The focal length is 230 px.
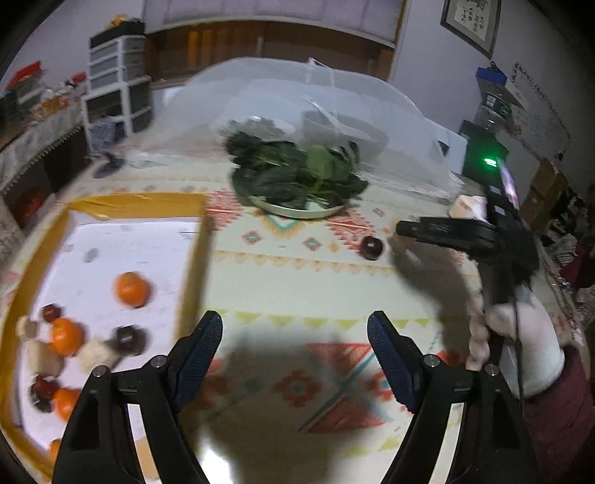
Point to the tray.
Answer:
[193, 268]

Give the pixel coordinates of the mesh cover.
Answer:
(335, 97)

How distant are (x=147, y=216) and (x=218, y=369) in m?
0.21

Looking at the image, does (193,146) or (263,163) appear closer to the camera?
(263,163)

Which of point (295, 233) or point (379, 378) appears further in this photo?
point (295, 233)

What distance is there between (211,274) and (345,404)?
6.89 inches

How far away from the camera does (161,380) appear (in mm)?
61

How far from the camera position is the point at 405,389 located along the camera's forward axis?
0.215ft

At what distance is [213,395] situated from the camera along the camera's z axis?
5.66 inches

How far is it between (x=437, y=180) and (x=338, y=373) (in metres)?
0.43

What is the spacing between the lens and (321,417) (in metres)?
0.14

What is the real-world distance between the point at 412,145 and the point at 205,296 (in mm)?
466

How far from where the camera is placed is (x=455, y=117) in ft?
3.67

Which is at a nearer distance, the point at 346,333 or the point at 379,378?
the point at 379,378

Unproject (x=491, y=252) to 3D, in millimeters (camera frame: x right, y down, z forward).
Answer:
(153, 1, 129)

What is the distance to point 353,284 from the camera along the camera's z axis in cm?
24.1

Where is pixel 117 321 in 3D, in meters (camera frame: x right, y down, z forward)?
(-0.168, 0.065, 0.161)

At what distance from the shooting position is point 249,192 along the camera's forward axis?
0.28 meters

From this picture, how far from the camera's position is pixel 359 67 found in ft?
3.44
